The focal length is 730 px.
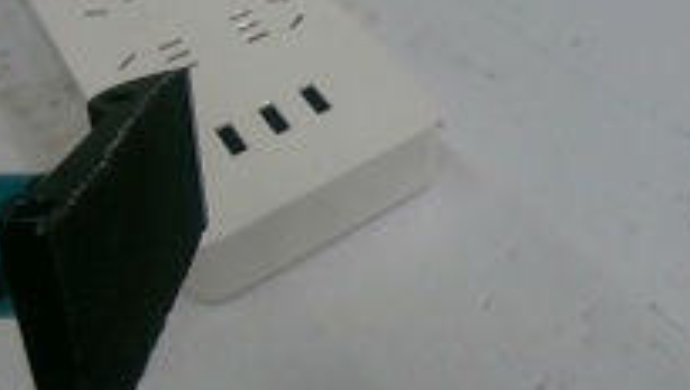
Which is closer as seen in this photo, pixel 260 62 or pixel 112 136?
pixel 112 136

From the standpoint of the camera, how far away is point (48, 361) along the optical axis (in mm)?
78

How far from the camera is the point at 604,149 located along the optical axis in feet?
0.795

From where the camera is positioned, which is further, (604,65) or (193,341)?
(604,65)

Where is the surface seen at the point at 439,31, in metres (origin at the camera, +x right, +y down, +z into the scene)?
(0.037, -0.064, 0.279)

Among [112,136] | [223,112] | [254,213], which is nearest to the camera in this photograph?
[112,136]

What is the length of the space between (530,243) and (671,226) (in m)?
0.046

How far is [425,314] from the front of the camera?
0.211m

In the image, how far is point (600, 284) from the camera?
0.213 meters

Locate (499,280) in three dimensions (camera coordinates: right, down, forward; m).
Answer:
(0.046, 0.025, 0.216)

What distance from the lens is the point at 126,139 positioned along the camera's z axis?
90mm

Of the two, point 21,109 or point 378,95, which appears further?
point 21,109

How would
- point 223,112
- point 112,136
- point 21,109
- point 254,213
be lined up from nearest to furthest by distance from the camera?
1. point 112,136
2. point 254,213
3. point 223,112
4. point 21,109

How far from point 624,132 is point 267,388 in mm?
146

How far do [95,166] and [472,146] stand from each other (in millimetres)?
178

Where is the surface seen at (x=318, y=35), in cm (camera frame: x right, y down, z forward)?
(-0.8, -5.2, 23.7)

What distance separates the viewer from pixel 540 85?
0.261 meters

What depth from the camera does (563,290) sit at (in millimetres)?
213

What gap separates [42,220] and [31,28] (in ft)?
0.801

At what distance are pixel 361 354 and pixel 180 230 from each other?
11.0cm

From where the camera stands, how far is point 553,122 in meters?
0.251

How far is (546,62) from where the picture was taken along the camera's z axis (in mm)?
268

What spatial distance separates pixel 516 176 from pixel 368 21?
91 mm
